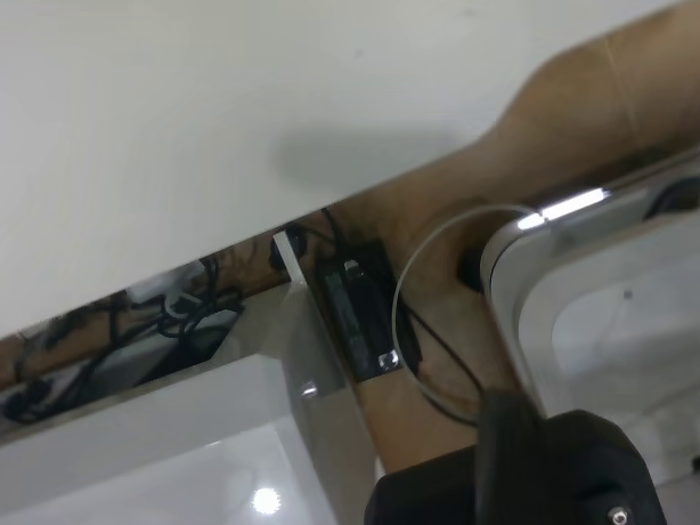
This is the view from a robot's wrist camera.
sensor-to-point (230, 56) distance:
14.6 inches
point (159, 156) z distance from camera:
15.0 inches
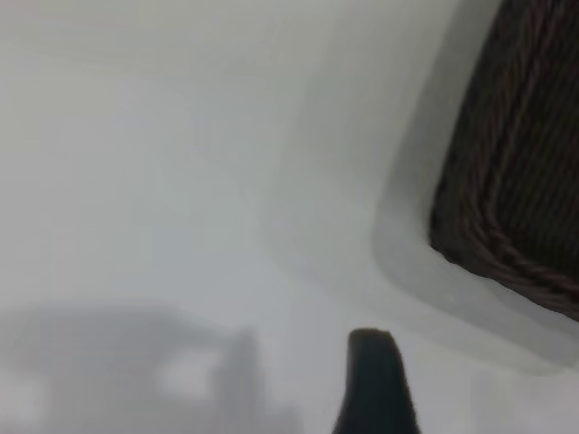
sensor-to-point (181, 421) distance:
14.8 inches
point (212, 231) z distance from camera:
15.8 inches
